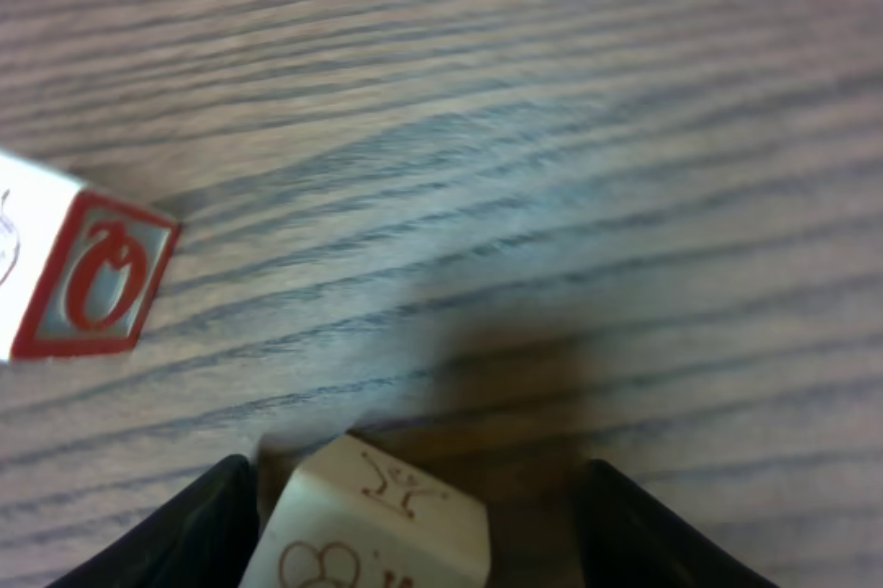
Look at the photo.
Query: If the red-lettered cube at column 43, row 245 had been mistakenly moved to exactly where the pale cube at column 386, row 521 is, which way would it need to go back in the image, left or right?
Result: left
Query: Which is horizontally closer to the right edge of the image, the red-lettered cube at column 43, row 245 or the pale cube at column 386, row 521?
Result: the pale cube
